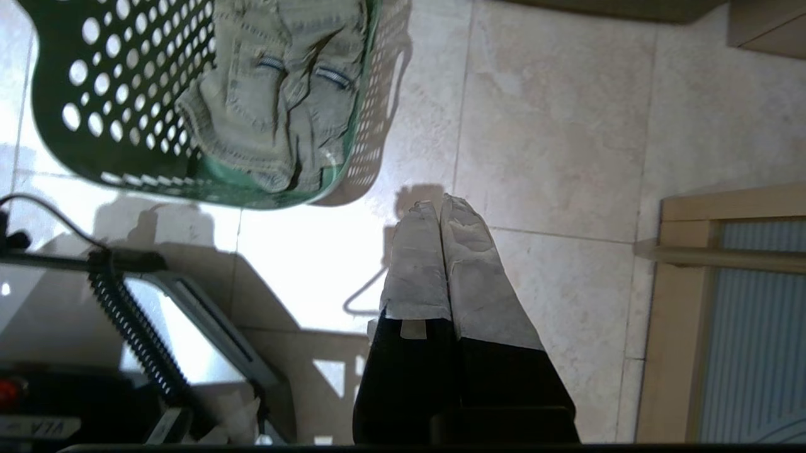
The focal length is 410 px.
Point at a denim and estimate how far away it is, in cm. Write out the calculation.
Location: (264, 107)
Edges: (202, 75), (353, 102)
Apparent size = sqrt((353 - 202)^2 + (102 - 75)^2) = 153 px
Physical size: about 21.4 cm
Depth = focal length * physical size / apparent size = 410 * 21.4 / 153 = 57.3 cm
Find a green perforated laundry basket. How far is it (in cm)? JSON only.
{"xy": [127, 49], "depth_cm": 42.7}
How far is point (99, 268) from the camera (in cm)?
38.5
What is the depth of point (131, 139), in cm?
45.2
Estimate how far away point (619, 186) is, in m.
0.71
